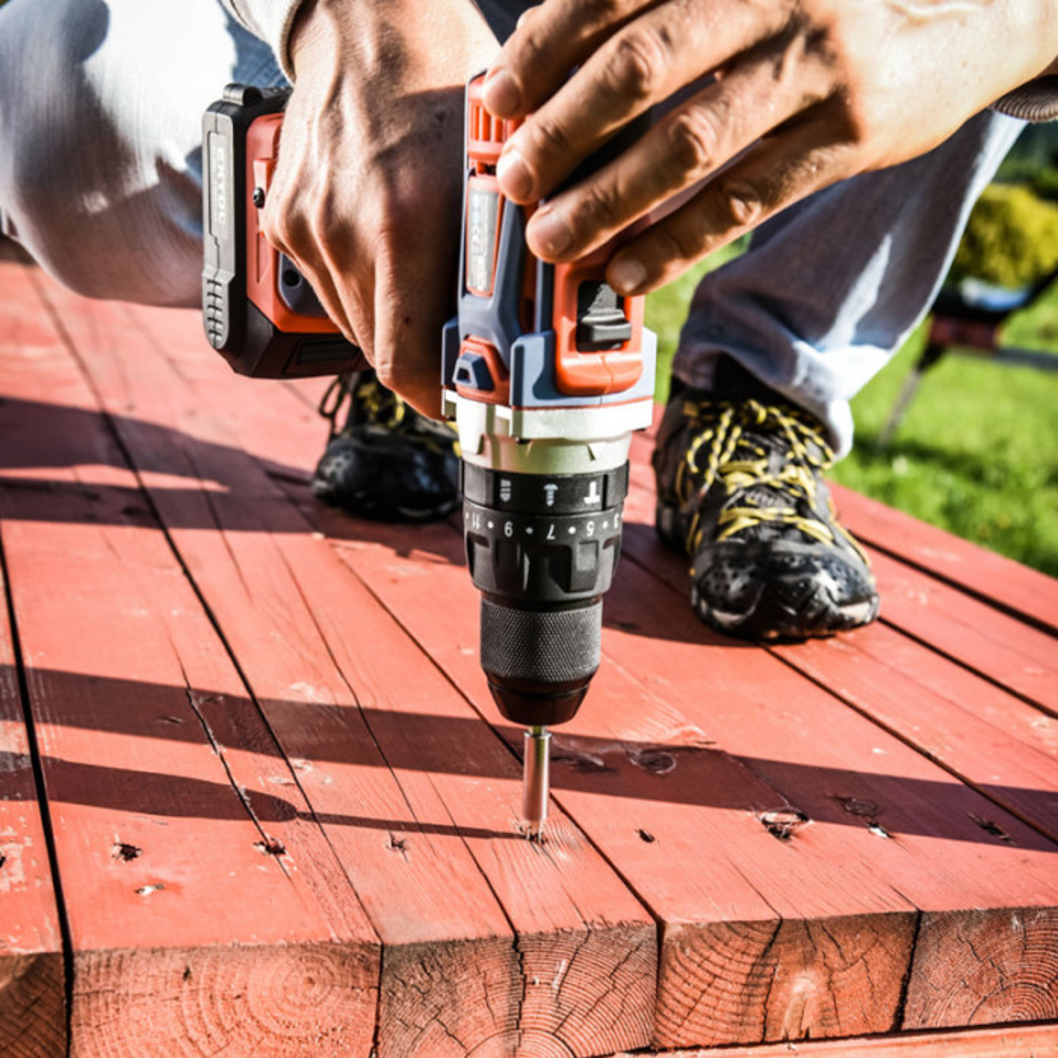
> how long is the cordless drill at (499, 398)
Maybe 209 millimetres.
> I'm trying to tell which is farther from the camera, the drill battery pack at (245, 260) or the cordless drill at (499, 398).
The drill battery pack is deeper.
